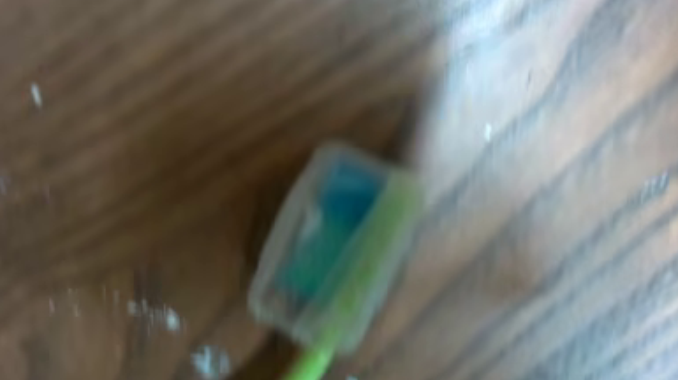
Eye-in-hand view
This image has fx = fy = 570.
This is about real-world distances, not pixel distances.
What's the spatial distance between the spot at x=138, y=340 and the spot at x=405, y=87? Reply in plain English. ~3.1 inches
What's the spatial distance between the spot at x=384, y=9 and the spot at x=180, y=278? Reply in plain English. ~2.7 inches
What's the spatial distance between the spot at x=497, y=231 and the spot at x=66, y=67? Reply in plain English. ~3.6 inches
